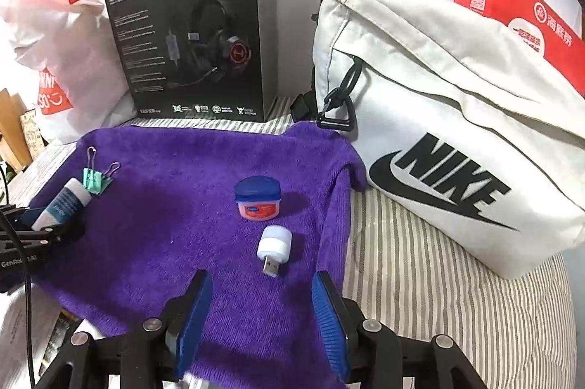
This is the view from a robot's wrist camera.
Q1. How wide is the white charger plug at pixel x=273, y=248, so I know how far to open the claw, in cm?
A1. Roughly 2.3 centimeters.

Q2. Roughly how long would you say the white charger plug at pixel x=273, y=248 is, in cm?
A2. Best guess, 3.6 centimeters.

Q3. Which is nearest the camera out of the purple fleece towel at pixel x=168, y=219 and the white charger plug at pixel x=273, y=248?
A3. The white charger plug is nearer.

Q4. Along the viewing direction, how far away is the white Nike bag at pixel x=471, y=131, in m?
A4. Approximately 0.130 meters.

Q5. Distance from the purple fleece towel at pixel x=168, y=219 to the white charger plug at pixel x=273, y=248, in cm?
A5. Roughly 10.8 centimeters.

